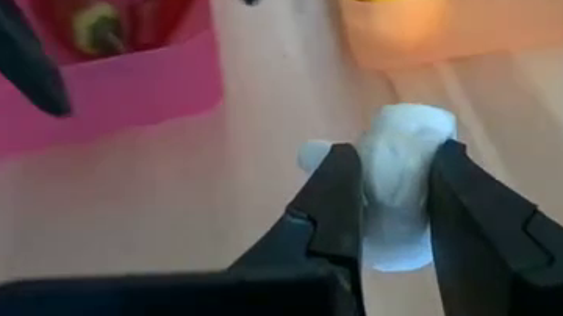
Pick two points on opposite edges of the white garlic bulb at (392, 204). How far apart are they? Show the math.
True span ≈ 3.5 cm
Edge pixels: (380, 270), (412, 106)
Span in the image = √((412 − 380)² + (270 − 106)²) = 167 px
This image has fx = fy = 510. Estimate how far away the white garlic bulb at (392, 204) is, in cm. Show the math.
Depth = focal length × true span / span in the image = 510 × 3.5 / 167 = 10.7 cm
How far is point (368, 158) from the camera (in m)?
0.099
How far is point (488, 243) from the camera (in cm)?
6.7
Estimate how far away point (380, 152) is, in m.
0.099
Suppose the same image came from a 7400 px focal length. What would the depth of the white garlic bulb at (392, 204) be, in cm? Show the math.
Depth = focal length × true span / span in the image = 7400 × 3.5 / 167 = 155.1 cm
